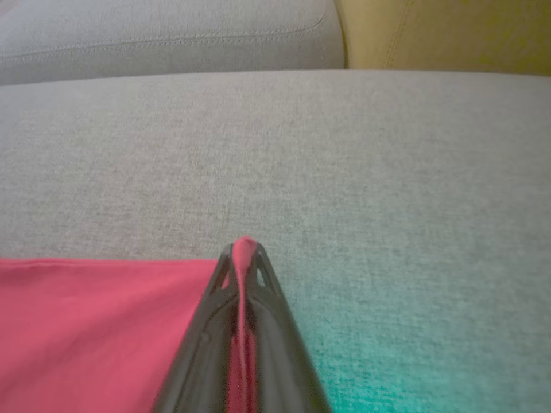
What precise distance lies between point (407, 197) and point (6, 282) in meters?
0.175

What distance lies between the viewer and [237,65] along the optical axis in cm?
36.5

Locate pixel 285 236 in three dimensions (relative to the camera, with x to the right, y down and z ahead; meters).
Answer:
(0.004, 0.013, 0.118)

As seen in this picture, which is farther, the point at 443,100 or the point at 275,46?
the point at 275,46

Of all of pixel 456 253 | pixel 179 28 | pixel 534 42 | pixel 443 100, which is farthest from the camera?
pixel 179 28

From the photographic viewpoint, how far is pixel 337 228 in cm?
12.3

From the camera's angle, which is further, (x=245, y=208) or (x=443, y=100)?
(x=443, y=100)

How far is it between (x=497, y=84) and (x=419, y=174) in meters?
0.128

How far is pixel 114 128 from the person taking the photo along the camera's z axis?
16.7cm

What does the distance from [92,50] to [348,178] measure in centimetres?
39.4

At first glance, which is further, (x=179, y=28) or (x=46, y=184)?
(x=179, y=28)

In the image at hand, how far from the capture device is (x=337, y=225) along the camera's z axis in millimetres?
124

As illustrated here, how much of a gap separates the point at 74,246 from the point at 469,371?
154 mm

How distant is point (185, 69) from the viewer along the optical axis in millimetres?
363

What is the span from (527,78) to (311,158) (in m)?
0.192

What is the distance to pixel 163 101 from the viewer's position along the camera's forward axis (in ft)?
0.620

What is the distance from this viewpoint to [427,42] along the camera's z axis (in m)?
0.311

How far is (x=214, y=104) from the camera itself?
18.6 cm

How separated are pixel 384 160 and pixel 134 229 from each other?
12.5 cm

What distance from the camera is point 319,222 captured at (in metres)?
0.124

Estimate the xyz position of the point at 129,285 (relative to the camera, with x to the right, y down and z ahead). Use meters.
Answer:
(-0.056, 0.030, 0.100)

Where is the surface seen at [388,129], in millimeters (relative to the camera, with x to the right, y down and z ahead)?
(63, -42, 170)

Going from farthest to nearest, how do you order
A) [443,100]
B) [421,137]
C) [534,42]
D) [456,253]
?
1. [534,42]
2. [443,100]
3. [421,137]
4. [456,253]
